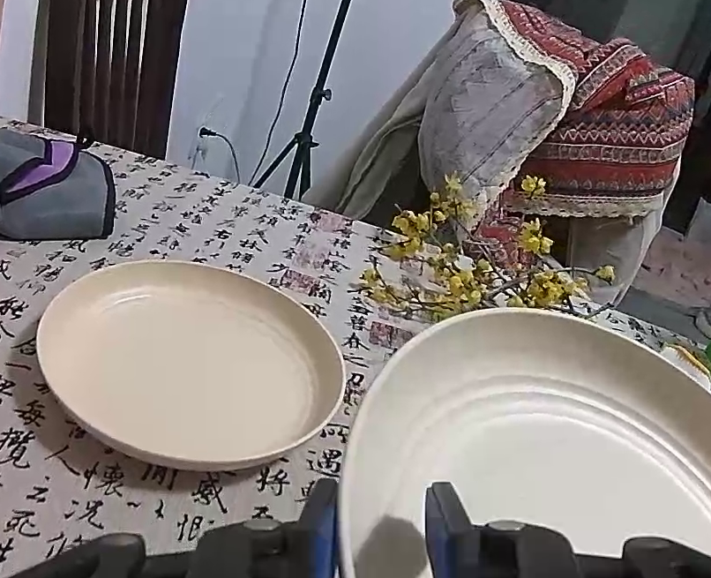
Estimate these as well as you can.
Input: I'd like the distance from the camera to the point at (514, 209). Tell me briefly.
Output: 118.1 centimetres, roughly.
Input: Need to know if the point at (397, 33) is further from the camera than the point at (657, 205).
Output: yes
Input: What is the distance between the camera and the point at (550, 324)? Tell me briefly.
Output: Roughly 21.9 centimetres.
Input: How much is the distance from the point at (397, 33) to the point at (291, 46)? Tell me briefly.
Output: approx 29.8 centimetres
